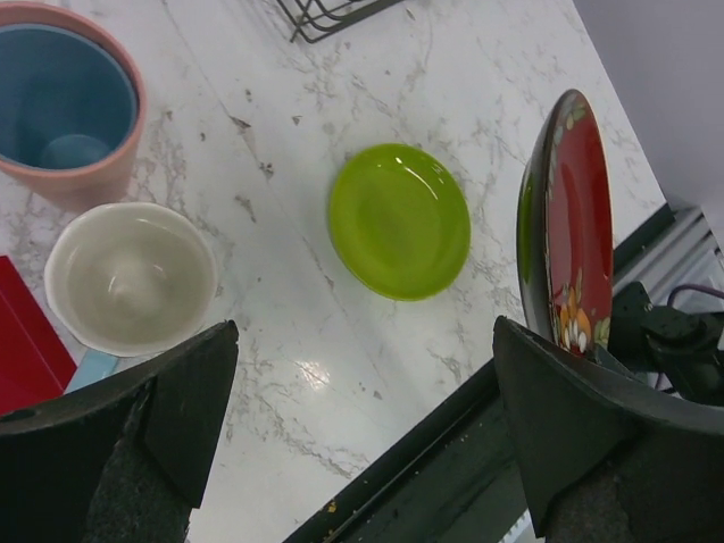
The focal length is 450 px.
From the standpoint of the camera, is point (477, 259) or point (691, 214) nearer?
point (477, 259)

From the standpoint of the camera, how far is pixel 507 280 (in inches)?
19.07

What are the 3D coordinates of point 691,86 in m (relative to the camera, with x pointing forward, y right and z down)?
(0.593, 0.448, -0.251)

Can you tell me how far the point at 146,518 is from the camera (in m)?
0.09

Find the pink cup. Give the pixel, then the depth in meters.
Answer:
(84, 186), 0.239 meters

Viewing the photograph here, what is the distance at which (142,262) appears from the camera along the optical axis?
33.5cm

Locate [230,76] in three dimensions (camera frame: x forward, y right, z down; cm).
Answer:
(38.4, -11.3, -16.8)

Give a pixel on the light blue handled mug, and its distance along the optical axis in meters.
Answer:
[130, 277], 0.332 meters

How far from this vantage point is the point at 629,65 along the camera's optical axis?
63.9cm

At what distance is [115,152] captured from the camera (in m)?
0.22

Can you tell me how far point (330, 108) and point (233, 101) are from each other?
3.50 inches

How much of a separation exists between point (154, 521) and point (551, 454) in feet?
0.29

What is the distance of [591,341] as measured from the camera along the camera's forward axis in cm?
26.1

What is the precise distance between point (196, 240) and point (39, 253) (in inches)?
5.66

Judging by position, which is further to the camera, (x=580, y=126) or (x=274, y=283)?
(x=274, y=283)

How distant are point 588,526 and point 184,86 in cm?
39.5

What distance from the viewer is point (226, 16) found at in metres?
0.39

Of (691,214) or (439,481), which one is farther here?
(691,214)

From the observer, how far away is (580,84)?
1.904ft
